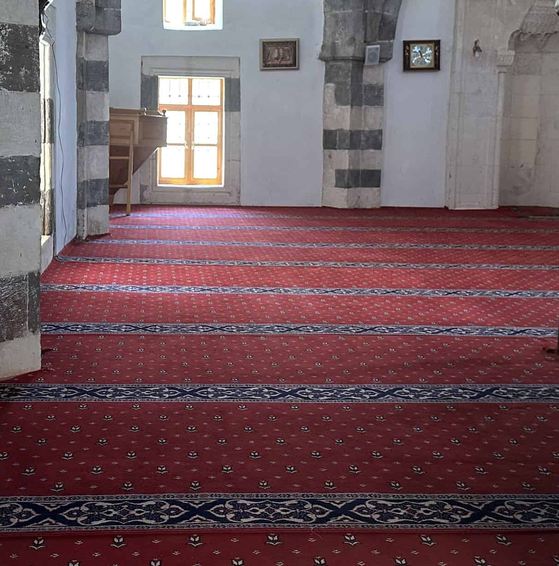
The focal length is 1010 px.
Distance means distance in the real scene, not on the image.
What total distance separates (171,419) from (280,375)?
0.89m

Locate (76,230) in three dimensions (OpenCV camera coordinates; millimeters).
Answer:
(-2046, -535, 10328)

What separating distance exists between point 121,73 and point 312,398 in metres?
10.4

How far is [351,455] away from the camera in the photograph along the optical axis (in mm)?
3845

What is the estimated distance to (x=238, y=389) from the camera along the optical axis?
4763 mm

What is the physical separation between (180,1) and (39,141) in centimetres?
1002

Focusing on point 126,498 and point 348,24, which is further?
point 348,24

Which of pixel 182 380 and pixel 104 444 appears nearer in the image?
pixel 104 444

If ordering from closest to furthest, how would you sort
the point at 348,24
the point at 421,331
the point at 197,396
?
the point at 197,396, the point at 421,331, the point at 348,24

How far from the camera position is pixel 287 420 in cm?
428

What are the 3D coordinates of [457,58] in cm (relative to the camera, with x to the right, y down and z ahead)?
(246, -310, 1385)

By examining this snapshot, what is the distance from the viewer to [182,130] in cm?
1459

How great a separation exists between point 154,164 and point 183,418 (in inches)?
406

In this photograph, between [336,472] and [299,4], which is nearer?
[336,472]

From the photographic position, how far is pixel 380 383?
4.91 metres

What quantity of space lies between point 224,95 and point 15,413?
1054 centimetres

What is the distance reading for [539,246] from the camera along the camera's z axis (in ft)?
33.5

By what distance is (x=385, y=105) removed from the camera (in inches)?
553

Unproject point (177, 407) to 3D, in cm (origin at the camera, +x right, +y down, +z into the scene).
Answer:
(-45, 55, 446)

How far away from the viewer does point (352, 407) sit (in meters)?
4.49

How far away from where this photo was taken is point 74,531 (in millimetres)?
3091

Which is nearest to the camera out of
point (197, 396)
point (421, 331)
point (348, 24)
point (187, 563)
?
point (187, 563)

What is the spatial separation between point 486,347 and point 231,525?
9.53ft
